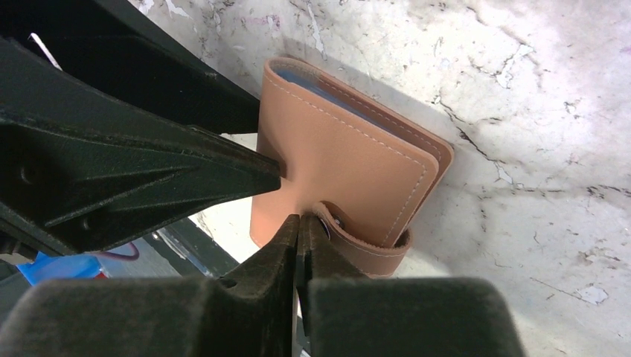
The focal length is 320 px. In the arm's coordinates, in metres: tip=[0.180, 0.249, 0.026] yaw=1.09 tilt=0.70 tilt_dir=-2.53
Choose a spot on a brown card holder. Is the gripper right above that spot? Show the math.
Brown card holder: at (364, 163)
Where the gripper would land: (325, 201)
Offset right in the image ~ 0.029 m
Offset up in the image ~ 0.040 m
Image right, in the arm's axes = (cos(yaw), sin(yaw)) = (cos(1.09), sin(1.09)) = (0.462, 0.887)
Image up, in the arm's axes = (-sin(yaw), cos(yaw)) = (-0.887, 0.462)
Move = offset right * image right + offset up * image up = 0.029 * (0.462, 0.887) + 0.040 * (-0.887, 0.462) = (-0.022, 0.044) m
Goal = tip + move = (0.180, 0.249) + (-0.022, 0.044) = (0.158, 0.293) m
Distance to move = sqrt((-0.022)**2 + 0.044**2) = 0.049 m
Lined up (within 0.02 m)? 0.049 >= 0.02, so no
